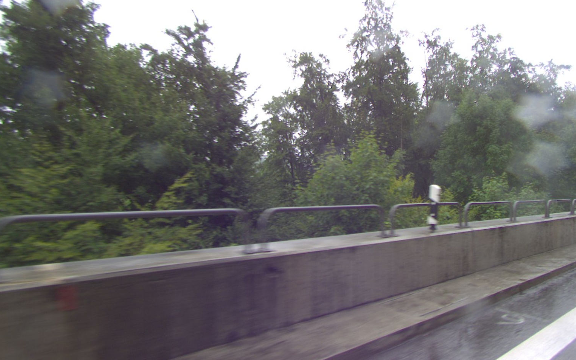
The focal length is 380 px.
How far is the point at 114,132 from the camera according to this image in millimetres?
14138

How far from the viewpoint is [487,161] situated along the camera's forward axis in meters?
23.1

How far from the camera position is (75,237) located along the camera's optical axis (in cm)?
1061

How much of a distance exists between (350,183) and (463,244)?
7.60 metres

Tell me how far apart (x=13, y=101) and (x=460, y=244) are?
706 inches

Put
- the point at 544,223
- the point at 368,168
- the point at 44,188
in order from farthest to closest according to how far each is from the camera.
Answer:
the point at 368,168 > the point at 44,188 > the point at 544,223

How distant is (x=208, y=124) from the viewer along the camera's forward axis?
57.5 ft

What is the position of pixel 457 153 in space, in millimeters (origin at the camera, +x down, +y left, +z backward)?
(-1709, -11188, -24337)

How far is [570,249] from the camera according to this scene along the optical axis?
8.13m

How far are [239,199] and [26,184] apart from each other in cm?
832

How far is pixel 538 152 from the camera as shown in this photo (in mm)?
21707

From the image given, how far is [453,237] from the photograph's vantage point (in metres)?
5.52

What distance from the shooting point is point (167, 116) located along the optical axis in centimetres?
1451

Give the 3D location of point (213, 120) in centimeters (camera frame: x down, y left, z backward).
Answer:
(-241, 311, -1618)

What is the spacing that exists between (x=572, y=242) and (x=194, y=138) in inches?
520

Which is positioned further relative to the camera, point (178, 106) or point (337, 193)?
point (178, 106)

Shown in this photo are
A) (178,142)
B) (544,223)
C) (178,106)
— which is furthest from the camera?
(178,106)

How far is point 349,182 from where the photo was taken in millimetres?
13257

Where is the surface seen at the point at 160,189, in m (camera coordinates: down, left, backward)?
(0.41, 5.59, -17.00)

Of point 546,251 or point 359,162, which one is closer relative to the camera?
point 546,251

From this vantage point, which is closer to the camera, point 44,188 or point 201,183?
point 44,188

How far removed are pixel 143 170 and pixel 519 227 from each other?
1294 cm

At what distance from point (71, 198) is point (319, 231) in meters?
9.79
